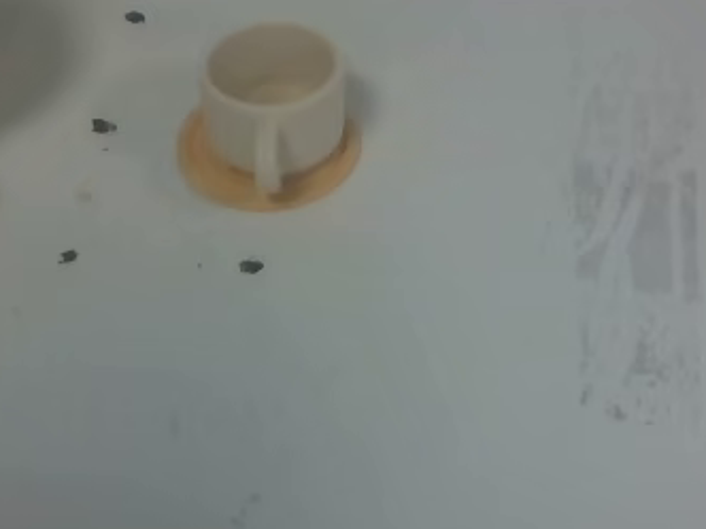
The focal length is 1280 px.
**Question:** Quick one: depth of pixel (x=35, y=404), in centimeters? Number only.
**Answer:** 42.8

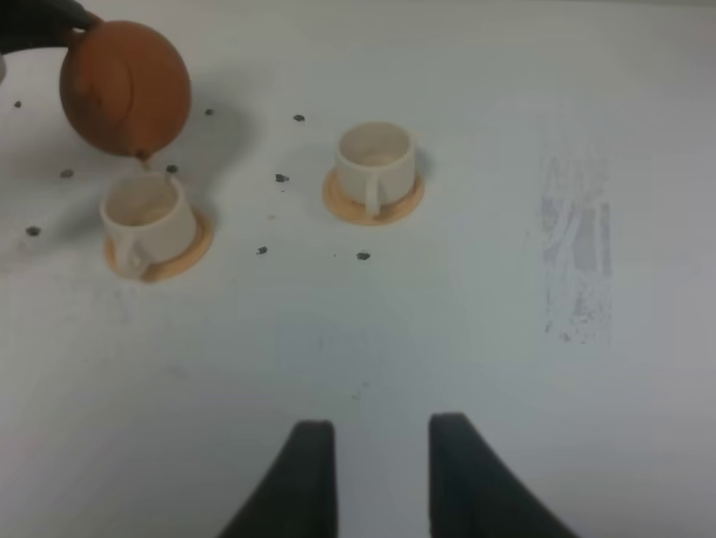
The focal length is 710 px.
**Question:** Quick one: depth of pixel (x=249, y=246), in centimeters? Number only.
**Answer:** 38.7

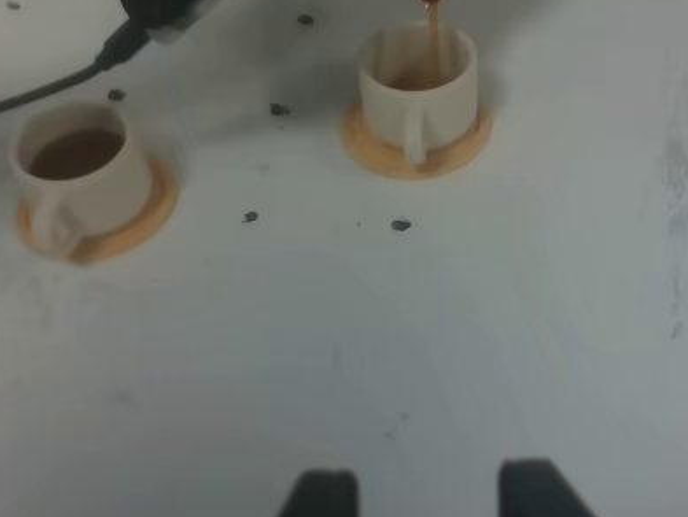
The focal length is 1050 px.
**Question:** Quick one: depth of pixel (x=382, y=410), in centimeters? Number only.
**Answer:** 41.8

